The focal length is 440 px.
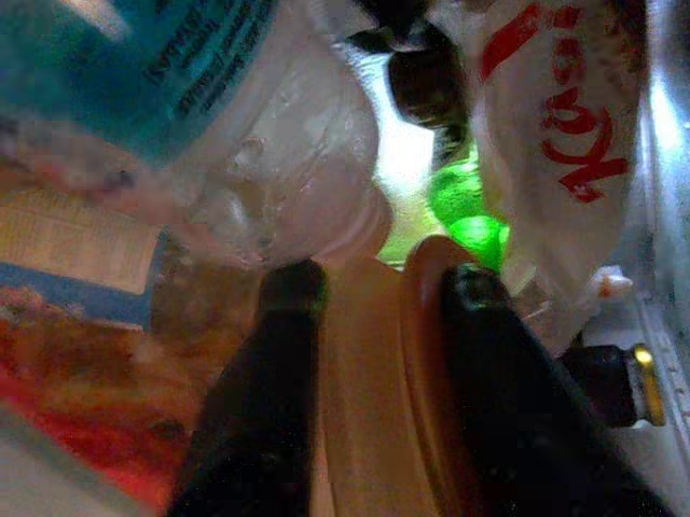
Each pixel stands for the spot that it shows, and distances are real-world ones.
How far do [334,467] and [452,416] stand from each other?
0.02 meters

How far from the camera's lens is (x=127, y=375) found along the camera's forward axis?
0.628 feet

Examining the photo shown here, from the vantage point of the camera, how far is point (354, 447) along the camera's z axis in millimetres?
80

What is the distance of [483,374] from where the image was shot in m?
0.07

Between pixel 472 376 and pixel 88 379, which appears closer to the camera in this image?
pixel 472 376

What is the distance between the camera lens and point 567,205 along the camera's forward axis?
8.80 inches

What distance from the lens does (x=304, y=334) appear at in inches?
2.98

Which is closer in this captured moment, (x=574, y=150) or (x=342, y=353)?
(x=342, y=353)

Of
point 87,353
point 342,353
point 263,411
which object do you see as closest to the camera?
point 263,411

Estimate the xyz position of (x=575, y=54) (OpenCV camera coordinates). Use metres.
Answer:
(0.106, -0.096, 0.205)

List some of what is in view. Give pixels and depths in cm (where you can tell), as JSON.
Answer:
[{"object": "tan round cap", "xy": [367, 367], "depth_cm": 8.6}, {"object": "clear plastic bottle", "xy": [249, 162]}]

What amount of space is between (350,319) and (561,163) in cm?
17.7

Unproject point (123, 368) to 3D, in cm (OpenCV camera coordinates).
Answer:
(-9.9, 4.9, 19.0)

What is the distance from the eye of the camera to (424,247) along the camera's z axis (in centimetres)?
9.8

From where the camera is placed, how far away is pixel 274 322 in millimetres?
78

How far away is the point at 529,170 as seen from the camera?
0.22m

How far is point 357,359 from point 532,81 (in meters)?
0.18

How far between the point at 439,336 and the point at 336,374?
0.02 m
